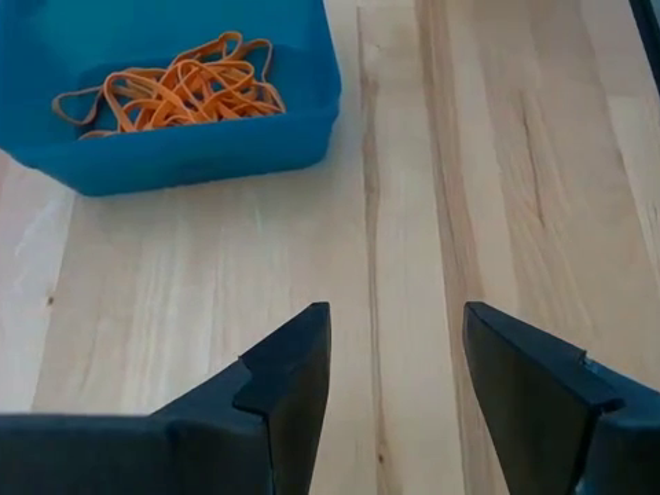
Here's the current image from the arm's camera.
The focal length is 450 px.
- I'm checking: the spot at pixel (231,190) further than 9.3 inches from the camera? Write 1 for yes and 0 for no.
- 1
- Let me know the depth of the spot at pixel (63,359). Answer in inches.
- approx. 10.2 inches
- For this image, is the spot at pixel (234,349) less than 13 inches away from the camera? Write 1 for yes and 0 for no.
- 1
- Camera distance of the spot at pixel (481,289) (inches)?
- approx. 10.7 inches
